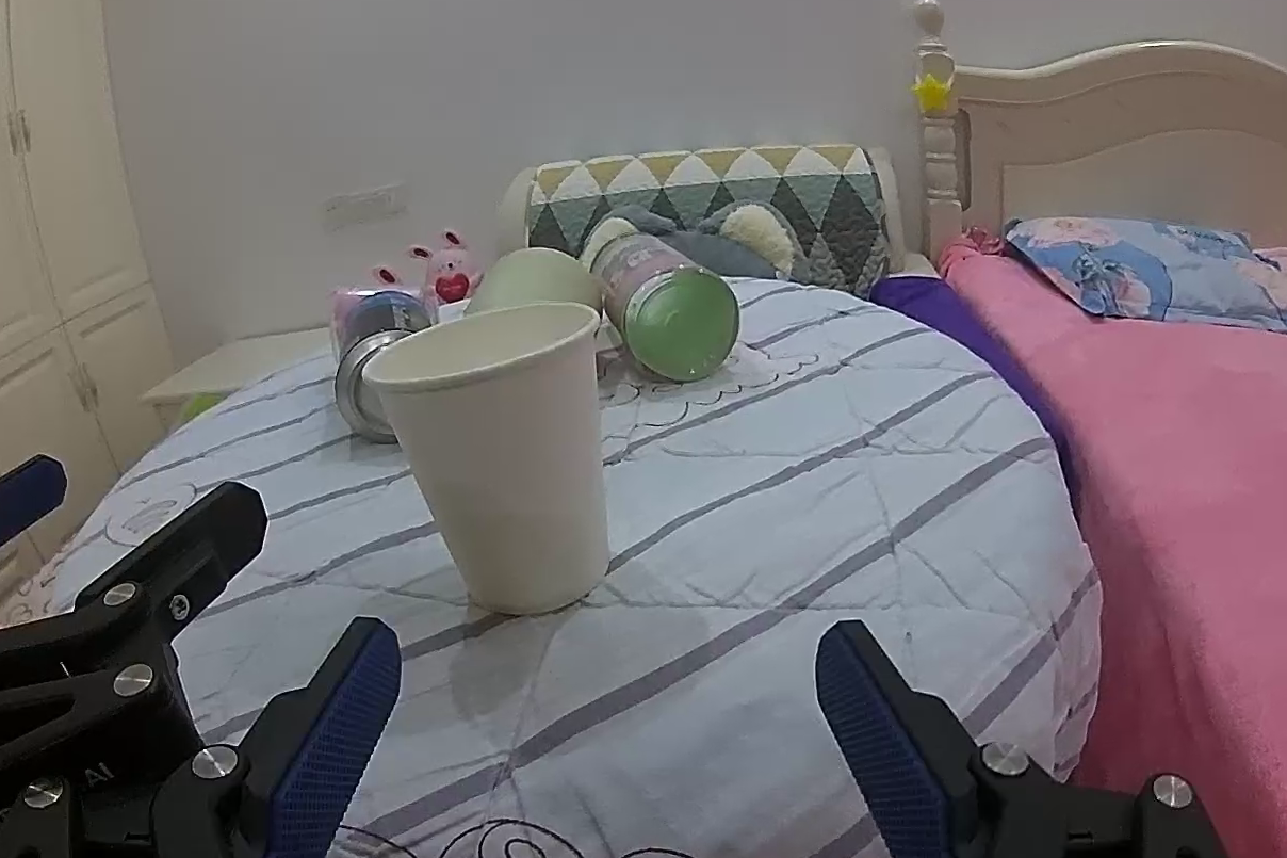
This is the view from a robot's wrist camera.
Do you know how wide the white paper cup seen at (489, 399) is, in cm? 5.6 centimeters
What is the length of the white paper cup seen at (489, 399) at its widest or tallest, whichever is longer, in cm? 10.1 centimeters
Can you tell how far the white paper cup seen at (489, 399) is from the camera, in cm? 16.8 centimeters
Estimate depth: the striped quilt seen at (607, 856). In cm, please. 13.2 centimeters
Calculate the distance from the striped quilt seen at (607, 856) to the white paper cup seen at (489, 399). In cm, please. 11.7 centimeters
